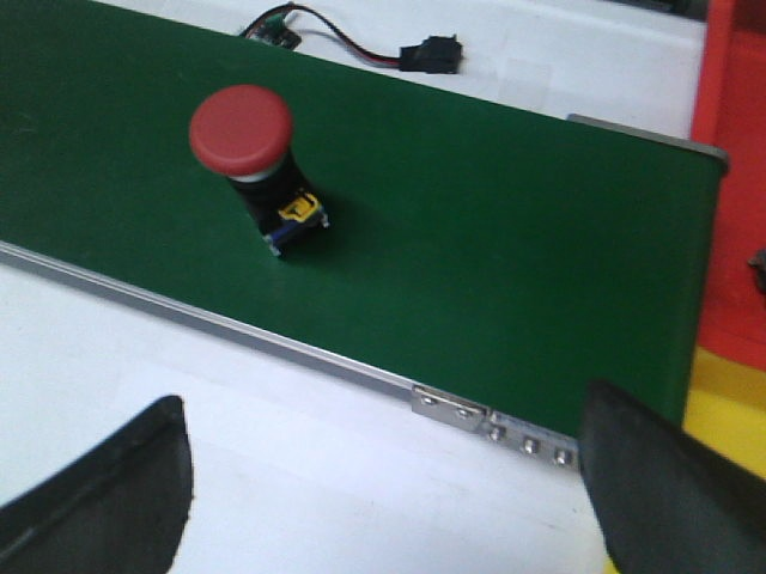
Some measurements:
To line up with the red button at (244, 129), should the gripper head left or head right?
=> Left.
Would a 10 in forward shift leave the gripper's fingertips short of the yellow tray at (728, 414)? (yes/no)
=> No.
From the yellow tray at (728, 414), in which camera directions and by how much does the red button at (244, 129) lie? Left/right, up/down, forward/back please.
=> 9.0 in left, 4.9 in up and 3.4 in back.
